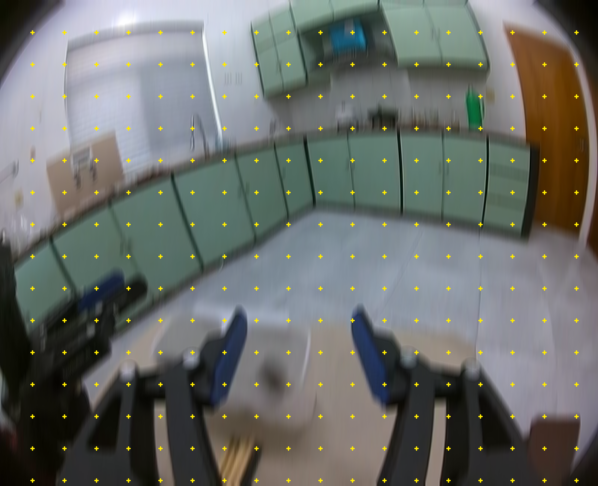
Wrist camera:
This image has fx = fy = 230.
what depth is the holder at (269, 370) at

Around 0.17 meters

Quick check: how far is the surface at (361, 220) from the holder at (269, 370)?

Around 1.97 meters

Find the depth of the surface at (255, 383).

Around 0.16 meters

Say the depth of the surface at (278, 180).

Around 1.97 meters

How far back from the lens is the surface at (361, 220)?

Around 2.01 meters

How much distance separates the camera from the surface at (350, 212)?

Around 2.24 meters

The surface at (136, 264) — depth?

Around 1.16 meters

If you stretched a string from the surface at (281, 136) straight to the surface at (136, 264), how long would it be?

Around 2.16 meters

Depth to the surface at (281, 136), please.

Around 2.52 meters

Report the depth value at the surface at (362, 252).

Around 1.52 meters

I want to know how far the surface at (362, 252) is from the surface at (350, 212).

Around 0.83 meters

